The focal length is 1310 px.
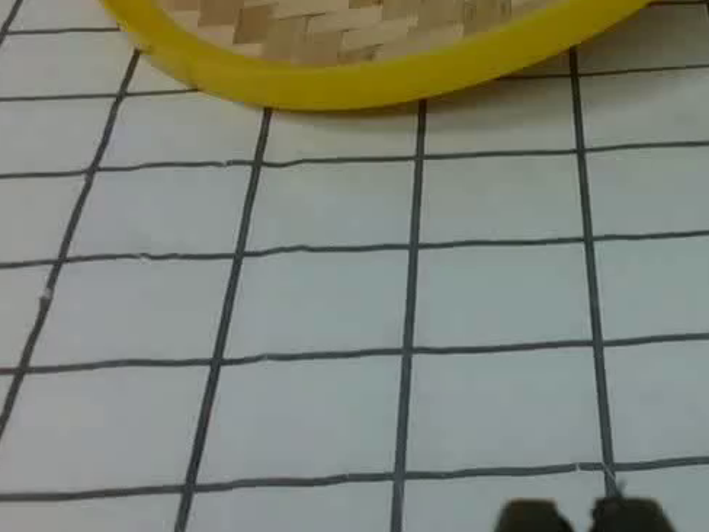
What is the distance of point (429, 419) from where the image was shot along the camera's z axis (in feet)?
1.005

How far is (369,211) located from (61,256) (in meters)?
0.082

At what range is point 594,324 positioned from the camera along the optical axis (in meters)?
0.322

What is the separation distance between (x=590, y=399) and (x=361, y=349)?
2.32 inches

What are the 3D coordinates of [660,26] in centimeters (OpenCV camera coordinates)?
(9.9, -7.8, 41.8)

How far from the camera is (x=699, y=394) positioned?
0.986ft

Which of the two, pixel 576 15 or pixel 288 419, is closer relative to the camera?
pixel 288 419

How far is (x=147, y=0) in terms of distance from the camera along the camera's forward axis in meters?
0.450

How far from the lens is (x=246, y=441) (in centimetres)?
31.0

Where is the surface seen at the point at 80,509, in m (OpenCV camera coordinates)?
(-0.059, 0.054, 0.302)

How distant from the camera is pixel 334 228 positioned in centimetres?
36.3

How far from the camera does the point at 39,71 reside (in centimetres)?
43.9

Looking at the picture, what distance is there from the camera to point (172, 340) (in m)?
0.338

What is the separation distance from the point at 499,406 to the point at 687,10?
183 millimetres

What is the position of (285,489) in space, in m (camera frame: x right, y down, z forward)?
(-0.015, 0.050, 0.297)

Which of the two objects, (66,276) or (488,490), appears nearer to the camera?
(488,490)

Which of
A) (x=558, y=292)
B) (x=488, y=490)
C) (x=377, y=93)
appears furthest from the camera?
(x=377, y=93)

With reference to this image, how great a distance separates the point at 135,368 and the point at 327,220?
68 mm

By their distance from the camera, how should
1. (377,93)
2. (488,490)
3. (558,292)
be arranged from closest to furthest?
1. (488,490)
2. (558,292)
3. (377,93)

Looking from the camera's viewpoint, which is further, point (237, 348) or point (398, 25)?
point (398, 25)

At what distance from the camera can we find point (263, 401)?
1.044 feet

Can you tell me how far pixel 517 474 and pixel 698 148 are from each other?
0.129 metres

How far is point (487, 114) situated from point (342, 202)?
57mm
